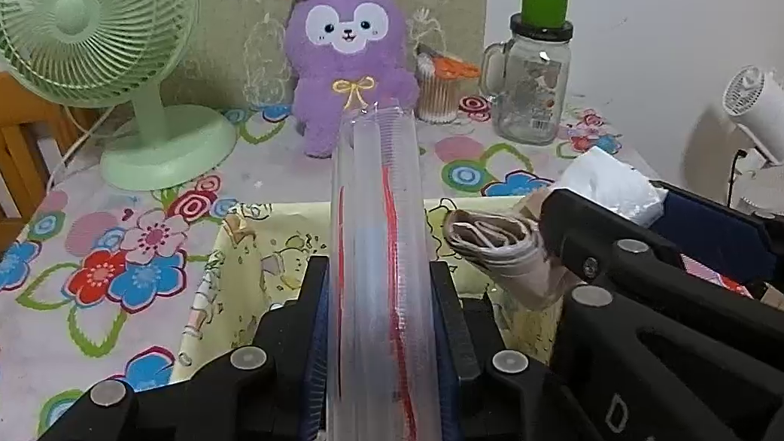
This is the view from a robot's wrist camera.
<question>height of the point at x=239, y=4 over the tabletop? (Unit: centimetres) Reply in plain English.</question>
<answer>Measured up from the tabletop, the point at x=239, y=4 is at 14.2cm.</answer>
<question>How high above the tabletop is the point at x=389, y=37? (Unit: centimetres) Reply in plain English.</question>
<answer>Relative to the tabletop, the height of the point at x=389, y=37 is 11.4cm.</answer>
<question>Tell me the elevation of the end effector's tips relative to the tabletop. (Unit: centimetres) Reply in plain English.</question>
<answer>The tool tip's height over the tabletop is 17.2cm.</answer>
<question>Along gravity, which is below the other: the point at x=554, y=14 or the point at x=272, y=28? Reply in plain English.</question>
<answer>The one that's lower is the point at x=272, y=28.</answer>
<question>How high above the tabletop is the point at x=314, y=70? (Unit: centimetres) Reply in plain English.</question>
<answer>Relative to the tabletop, the height of the point at x=314, y=70 is 8.8cm.</answer>
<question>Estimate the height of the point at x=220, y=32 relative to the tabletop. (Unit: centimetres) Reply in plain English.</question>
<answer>Relative to the tabletop, the height of the point at x=220, y=32 is 10.7cm.</answer>
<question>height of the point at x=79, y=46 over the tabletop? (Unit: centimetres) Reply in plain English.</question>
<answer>Relative to the tabletop, the height of the point at x=79, y=46 is 17.7cm.</answer>
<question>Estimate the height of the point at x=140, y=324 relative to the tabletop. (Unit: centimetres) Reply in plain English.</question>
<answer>The point at x=140, y=324 is 0.0cm above the tabletop.</answer>
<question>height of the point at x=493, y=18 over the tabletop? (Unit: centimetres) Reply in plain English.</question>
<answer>Measured up from the tabletop, the point at x=493, y=18 is at 10.9cm.</answer>
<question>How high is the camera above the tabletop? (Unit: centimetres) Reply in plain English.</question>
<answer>The lens's height over the tabletop is 27.0cm.</answer>
